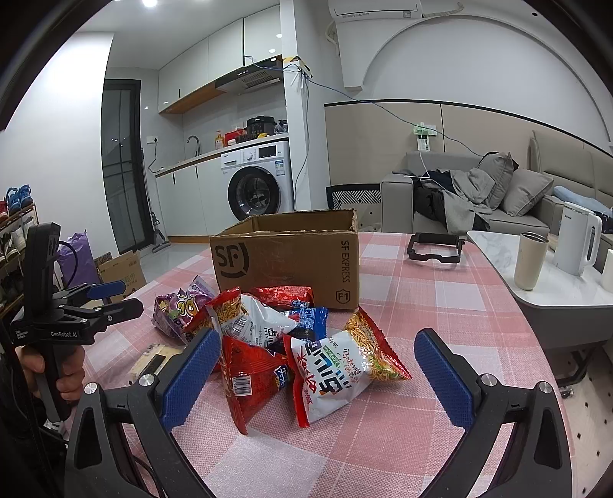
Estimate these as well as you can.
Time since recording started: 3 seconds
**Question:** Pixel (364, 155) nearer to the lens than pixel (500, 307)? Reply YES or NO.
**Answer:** NO

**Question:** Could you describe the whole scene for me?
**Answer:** Several colourful snack packets lie in front of a carton on a table with a pink checked cloth, framed by black gripper jaws with blue pads. A person's hand holds another black gripper at the left. Behind the table are a kitchen area with a washing machine and a grey sofa with cushions.

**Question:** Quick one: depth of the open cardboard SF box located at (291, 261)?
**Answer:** about 0.27 m

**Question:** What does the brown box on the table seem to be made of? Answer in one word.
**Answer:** Cardboard

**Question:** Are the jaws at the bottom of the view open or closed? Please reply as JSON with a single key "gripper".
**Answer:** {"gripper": "open"}

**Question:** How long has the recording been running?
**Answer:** 3 seconds

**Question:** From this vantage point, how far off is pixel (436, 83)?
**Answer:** about 1.43 m

